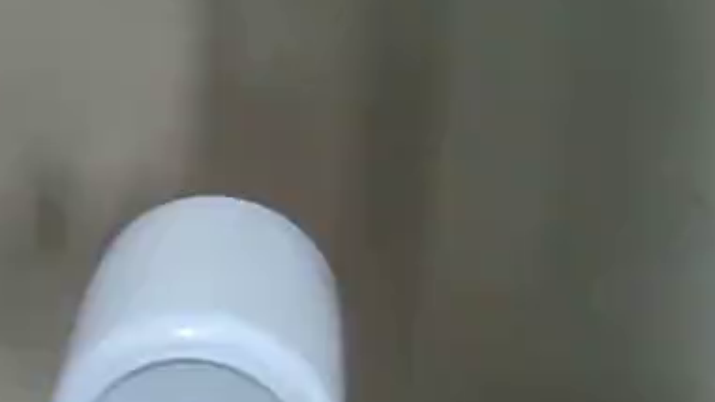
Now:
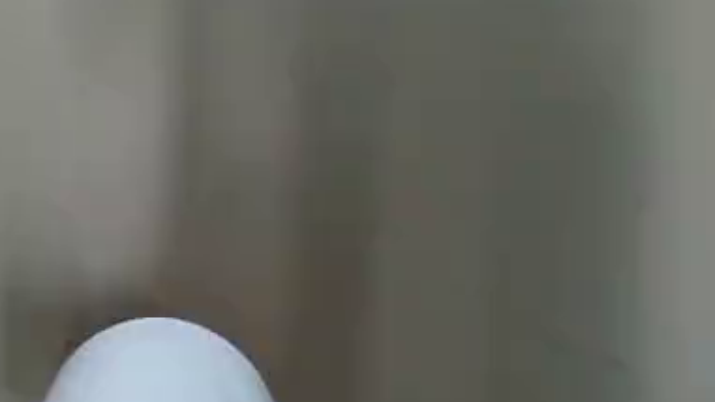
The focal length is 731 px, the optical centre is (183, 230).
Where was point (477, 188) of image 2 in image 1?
out of view
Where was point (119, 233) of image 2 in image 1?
[176, 61]
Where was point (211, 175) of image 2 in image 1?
out of view
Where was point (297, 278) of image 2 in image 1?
[365, 103]
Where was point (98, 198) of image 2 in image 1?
[153, 24]
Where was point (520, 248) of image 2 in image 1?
[606, 63]
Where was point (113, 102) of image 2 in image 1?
out of view
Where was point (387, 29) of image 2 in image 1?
out of view
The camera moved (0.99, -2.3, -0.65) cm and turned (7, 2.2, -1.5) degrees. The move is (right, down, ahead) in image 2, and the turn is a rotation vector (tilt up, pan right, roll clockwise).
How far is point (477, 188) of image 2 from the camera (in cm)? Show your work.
Same point in image 1: out of view, so can't triangulate
Estimated depth ≈ 20.6 cm
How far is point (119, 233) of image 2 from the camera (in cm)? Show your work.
Same point in image 1: (176, 61)
Lens distortion: small
With the camera's turn undone = (176, 61) rotated by (-7, -2.2, 1.5) degrees = (151, 152)
Parallax in y = 152 - 233 = -81 px
Pixels from centre = 152 - 230 = -78 px
Depth = (focal length · move down - pixels from centre · move ahead) / parallax = (731 · (-2.3) - (-78) · (-0.65)) / (-81) = (-1681.3 - 50.7) / (-81) = -1732 / (-81) = 21.4 cm
